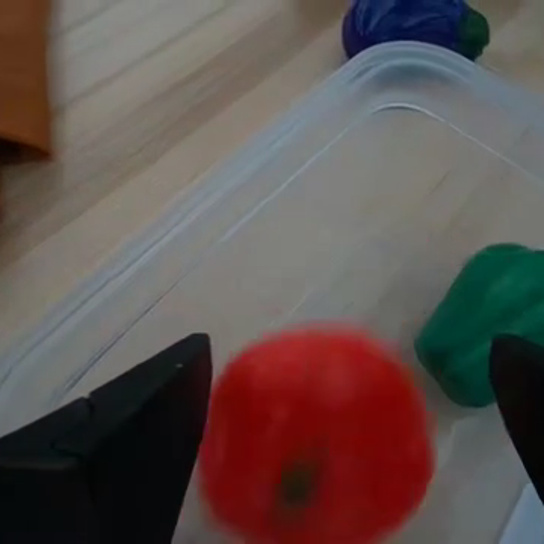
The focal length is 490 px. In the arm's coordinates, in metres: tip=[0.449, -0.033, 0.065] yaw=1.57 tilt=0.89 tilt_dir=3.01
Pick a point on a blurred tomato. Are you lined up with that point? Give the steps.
Blurred tomato: at (313, 431)
Where the gripper would land if lowered straight down: (346, 373)
Gap right in the picture ≈ -0.008 m
Gap up in the picture ≈ -0.014 m
Picture right, in the arm's axes = (cos(yaw), sin(yaw)) = (cos(1.57), sin(1.57)) = (0.001, 1.000)
Picture up, in the arm's axes = (-sin(yaw), cos(yaw)) = (-1.000, 0.001)
Move = gap right · picture right + gap up · picture up = -0.008 · (0.001, 1.000) + (-0.014) · (-1.000, 0.001) = (0.014, -0.008) m
Goal = tip + move = (0.449, -0.033) + (0.014, -0.008) = (0.463, -0.041) m
Length of the move = √(0.014² + (-0.008)²) = 0.016 m
Lined up (within 0.02 m)? 0.016 < 0.02, so yes
